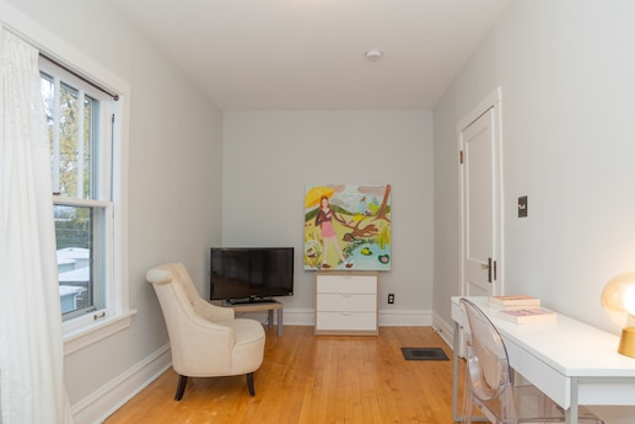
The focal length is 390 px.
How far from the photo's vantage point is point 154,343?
3.08 metres

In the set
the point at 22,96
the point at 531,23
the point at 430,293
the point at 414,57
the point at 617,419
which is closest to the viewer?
the point at 617,419

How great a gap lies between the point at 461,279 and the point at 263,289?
2.04m

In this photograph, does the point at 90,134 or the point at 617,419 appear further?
the point at 90,134

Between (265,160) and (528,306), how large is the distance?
11.7ft

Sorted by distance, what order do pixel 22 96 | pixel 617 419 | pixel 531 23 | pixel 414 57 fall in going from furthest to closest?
pixel 414 57, pixel 531 23, pixel 22 96, pixel 617 419

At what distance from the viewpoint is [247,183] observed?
15.8 feet

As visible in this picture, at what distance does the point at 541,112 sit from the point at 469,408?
1.54m

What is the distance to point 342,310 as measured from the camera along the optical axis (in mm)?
4280

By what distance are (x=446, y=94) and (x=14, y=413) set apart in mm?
4013

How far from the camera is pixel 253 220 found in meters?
4.78

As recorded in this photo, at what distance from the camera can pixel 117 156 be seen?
2.60m

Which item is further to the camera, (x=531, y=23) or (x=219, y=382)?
(x=219, y=382)

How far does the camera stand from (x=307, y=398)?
2651 millimetres

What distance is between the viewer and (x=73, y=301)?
2298mm

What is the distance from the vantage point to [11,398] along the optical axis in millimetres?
1657

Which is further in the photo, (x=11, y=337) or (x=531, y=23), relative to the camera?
(x=531, y=23)

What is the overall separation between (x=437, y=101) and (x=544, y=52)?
232cm

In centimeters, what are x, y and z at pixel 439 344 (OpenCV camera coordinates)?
(122, 133, 385)

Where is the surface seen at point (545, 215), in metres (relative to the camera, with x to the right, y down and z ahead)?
(1.19, 0.02, 2.00)

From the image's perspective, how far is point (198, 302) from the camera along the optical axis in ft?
10.3

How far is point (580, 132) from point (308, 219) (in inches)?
127

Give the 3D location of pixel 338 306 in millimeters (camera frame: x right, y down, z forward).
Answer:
(235, 1043, 4287)
